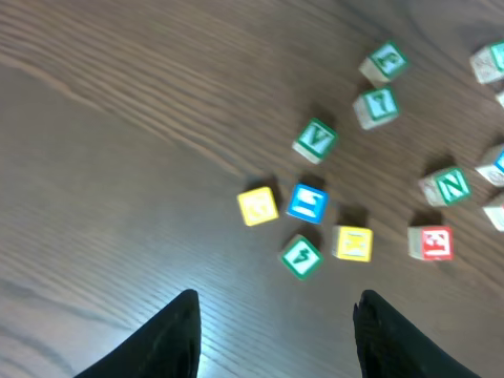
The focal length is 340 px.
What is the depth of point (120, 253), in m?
0.338
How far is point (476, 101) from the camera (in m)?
0.366
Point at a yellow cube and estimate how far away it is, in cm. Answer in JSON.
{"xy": [256, 205], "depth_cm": 31.8}
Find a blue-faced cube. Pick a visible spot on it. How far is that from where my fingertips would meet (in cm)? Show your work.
Where the fingertips would meet: pixel (272, 310), depth ≈ 9.5 cm
Blue-faced cube: pixel (307, 202), depth ≈ 31.9 cm
Ahead = object depth − fingertip depth = 31.9 − 9.5 = 22.4 cm
Right of the fingertips ≈ 3.0 cm
Down from the fingertips ≈ -2.2 cm
Total distance = √(ahead² + right² + down²) = √(22.4² + 3.0² + (-2.2)²) = 22.7 cm
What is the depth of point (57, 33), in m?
0.352
